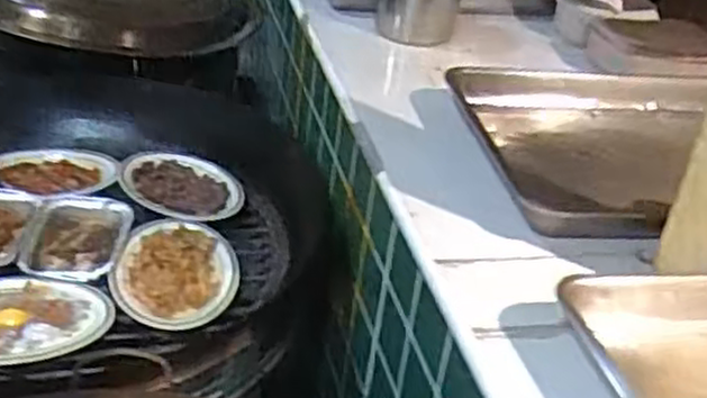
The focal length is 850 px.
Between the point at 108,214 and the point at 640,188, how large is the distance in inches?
31.58

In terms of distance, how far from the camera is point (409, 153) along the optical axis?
1193 mm

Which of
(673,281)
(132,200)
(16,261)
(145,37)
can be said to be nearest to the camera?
(673,281)

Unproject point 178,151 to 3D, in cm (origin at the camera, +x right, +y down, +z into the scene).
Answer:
(-31.5, -8.6, 151.8)

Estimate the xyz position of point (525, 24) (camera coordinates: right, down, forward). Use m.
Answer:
(0.326, -0.331, 1.625)

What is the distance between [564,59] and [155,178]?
74.1 cm

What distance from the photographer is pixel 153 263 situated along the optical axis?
1.215 m

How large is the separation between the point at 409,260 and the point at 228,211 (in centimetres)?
52.0

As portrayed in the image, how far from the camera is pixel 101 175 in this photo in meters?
1.447

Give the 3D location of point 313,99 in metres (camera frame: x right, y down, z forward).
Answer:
(-0.067, -0.165, 1.410)

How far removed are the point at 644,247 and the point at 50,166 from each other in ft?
3.244

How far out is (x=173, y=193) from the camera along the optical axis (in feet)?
4.655

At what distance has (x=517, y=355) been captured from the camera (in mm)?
782

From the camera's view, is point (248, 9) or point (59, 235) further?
point (248, 9)

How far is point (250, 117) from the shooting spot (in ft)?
4.942

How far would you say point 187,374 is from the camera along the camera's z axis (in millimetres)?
1079

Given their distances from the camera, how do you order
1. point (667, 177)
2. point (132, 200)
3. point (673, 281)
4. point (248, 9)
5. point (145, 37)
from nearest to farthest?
point (673, 281) → point (667, 177) → point (132, 200) → point (145, 37) → point (248, 9)

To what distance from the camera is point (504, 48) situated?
151.2cm

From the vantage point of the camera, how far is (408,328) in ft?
3.183

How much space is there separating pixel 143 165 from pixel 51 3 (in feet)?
1.351

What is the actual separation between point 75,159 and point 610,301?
101.2cm

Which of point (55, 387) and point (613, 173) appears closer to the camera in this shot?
point (55, 387)

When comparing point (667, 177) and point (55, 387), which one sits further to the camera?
point (667, 177)
